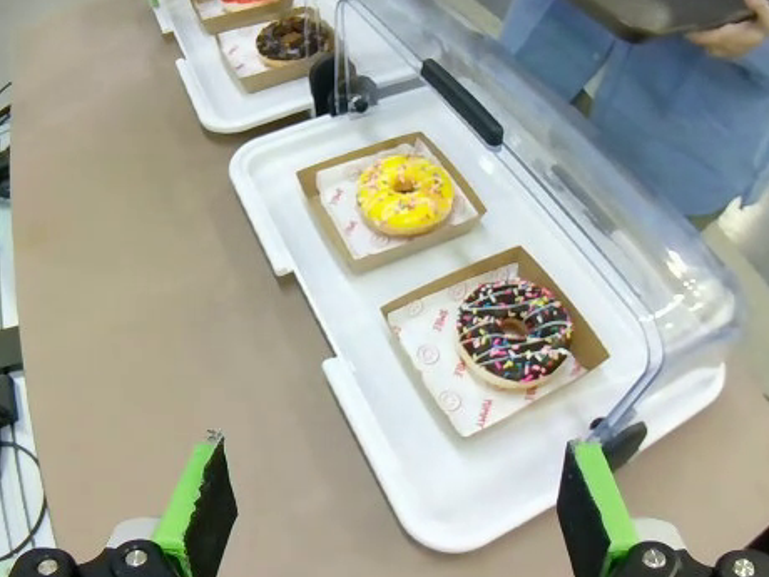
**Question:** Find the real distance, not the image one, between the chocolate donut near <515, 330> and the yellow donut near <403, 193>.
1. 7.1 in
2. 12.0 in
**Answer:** 1

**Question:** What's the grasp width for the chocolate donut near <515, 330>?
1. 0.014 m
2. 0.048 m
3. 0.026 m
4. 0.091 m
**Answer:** 4

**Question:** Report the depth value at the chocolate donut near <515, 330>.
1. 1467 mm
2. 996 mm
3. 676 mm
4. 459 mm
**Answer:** 4

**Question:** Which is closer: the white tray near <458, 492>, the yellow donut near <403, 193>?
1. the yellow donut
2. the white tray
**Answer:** 2

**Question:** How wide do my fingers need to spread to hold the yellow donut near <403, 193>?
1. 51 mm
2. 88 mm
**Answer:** 2

